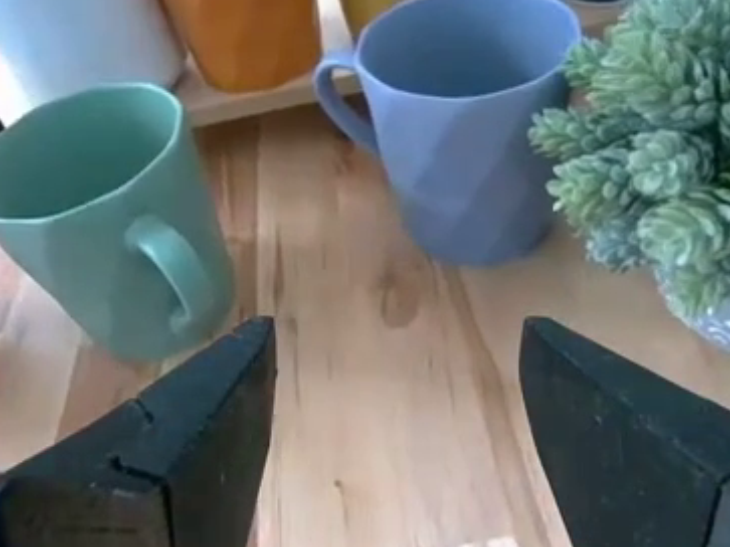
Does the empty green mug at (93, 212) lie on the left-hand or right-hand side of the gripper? left
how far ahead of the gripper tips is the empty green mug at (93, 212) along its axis 12.1 centimetres
